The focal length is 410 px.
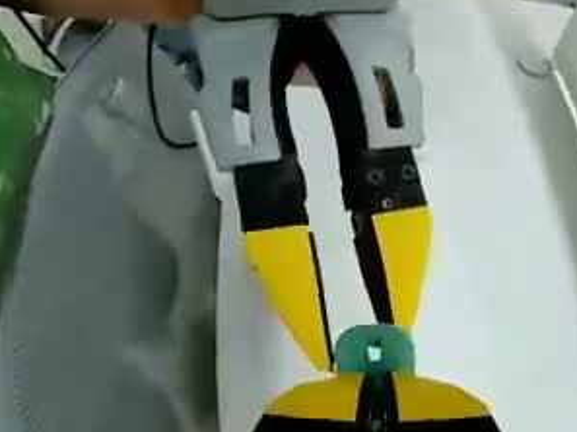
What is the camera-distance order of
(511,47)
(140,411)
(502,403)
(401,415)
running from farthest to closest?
(511,47), (140,411), (502,403), (401,415)

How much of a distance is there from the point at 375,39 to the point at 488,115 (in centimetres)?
35.4

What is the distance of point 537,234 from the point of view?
361 millimetres

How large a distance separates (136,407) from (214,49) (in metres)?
0.31

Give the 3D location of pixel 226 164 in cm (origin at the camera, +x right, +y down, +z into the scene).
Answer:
(-2.1, -1.7, 13.4)

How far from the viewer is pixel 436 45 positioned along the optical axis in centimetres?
48.9

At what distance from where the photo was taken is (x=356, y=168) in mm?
138

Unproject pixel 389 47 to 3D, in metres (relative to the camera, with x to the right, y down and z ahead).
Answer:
(0.037, -0.065, 0.145)

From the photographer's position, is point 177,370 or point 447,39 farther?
point 447,39

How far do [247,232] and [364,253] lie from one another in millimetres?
41

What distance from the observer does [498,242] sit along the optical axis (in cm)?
36.3

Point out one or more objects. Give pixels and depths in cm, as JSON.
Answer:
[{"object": "white table", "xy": [527, 248], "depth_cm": 35.7}, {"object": "small green hook assembly", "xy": [373, 353], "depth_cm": 12.3}]

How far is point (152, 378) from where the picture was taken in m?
0.34

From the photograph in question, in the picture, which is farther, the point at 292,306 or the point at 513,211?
the point at 513,211

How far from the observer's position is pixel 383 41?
14.5 centimetres

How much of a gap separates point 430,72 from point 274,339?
1.187ft

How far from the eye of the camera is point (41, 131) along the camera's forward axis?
0.25 metres

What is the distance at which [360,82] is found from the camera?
14.2 cm
